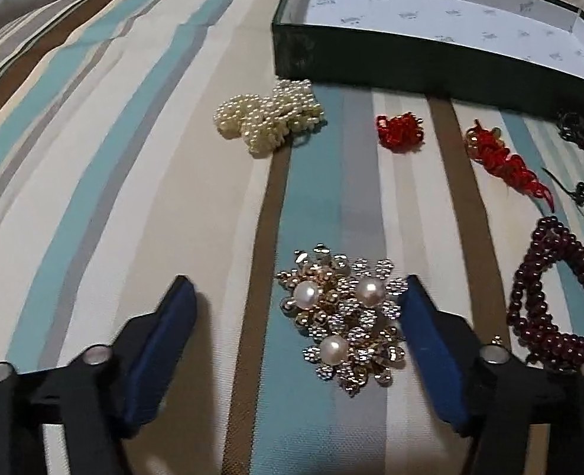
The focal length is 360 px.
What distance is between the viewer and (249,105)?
6.73 inches

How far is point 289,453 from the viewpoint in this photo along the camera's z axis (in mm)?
100

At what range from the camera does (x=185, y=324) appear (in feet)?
0.362

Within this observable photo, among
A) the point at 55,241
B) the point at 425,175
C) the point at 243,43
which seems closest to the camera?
the point at 55,241

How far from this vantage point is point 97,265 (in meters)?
0.134

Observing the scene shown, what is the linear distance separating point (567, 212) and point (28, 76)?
0.384 m

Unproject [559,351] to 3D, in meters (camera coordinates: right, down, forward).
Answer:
(0.100, 0.047, 0.106)

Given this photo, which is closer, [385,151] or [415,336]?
[415,336]

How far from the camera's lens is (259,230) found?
5.68 inches

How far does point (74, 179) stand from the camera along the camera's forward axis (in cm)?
15.8

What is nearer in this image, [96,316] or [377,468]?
[377,468]

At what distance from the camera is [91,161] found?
16.4 centimetres

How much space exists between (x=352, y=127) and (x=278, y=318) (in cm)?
10.6

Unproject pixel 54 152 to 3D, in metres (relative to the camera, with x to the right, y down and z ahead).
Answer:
(-0.133, -0.043, 0.169)

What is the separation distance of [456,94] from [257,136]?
126 mm

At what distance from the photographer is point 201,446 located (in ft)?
0.328

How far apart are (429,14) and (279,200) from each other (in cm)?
25.5

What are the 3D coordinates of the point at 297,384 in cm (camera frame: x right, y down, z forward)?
(0.1, 4.8, 11.3)

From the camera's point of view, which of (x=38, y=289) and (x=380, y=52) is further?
(x=380, y=52)

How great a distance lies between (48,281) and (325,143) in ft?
0.468

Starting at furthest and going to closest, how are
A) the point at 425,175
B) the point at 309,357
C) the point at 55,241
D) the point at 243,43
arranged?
the point at 243,43 → the point at 425,175 → the point at 55,241 → the point at 309,357

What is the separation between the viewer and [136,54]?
22.3 centimetres

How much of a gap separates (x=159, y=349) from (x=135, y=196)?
88mm
